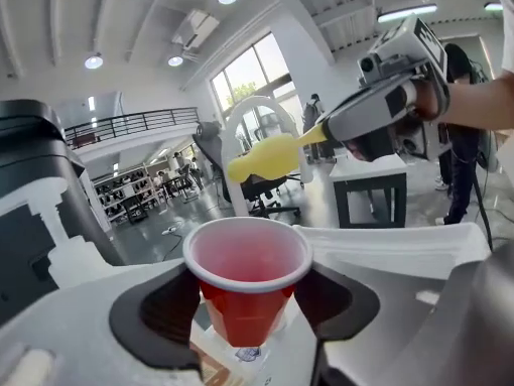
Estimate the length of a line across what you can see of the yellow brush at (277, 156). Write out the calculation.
Real size: about 2.9 cm
Edges: (270, 137), (284, 174)
Apparent size = sqrt((284 - 270)^2 + (174 - 137)^2) = 40 px
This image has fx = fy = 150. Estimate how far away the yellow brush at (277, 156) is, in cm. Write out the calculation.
Distance = focal length * real size / apparent size = 150 * 2.9 / 40 = 10.9 cm
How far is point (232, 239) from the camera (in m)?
0.111
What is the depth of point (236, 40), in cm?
377.4
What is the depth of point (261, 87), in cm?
441.5
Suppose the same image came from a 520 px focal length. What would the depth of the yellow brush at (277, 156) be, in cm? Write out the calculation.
Distance = focal length * real size / apparent size = 520 * 2.9 / 40 = 37.7 cm
